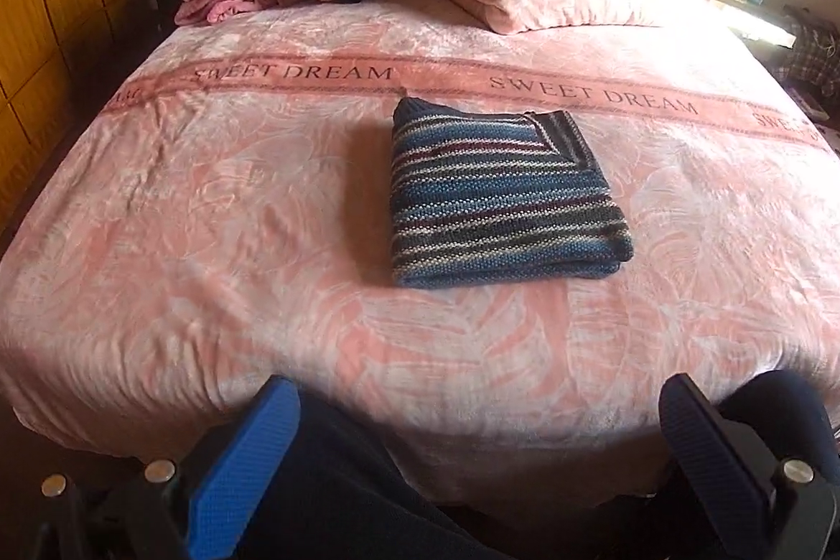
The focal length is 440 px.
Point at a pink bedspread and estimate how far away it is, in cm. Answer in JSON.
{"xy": [203, 249], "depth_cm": 47.7}
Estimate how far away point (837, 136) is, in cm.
185.2
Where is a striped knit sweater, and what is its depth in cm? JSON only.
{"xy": [495, 197], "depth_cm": 49.5}
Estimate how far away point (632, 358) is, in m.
0.45
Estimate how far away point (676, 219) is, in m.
0.59
